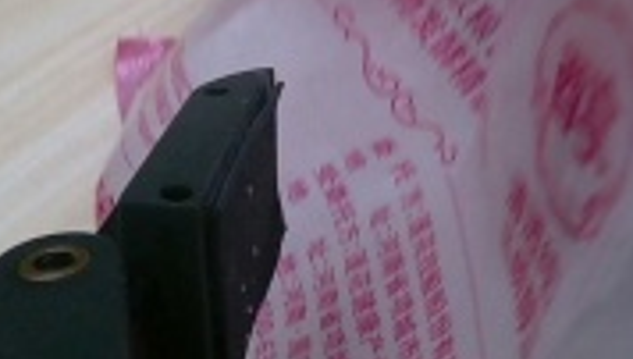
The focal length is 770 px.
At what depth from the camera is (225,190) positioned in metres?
0.079

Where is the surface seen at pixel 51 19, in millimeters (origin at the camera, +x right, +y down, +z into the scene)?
(-72, -44, 215)

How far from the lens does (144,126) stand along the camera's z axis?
19.0 centimetres

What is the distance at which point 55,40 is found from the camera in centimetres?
21.2

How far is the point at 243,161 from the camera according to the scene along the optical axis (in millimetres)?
86

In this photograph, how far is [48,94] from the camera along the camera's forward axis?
20.2 centimetres

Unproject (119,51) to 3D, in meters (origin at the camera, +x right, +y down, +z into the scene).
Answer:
(-0.051, -0.034, 0.208)

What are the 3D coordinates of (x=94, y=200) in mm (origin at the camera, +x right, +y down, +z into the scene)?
(-51, 5, 185)

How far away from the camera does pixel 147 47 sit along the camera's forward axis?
0.206 m

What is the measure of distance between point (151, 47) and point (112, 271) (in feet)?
0.462

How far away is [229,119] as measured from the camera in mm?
91

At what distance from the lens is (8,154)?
0.627 feet

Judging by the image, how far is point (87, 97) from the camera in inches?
7.93
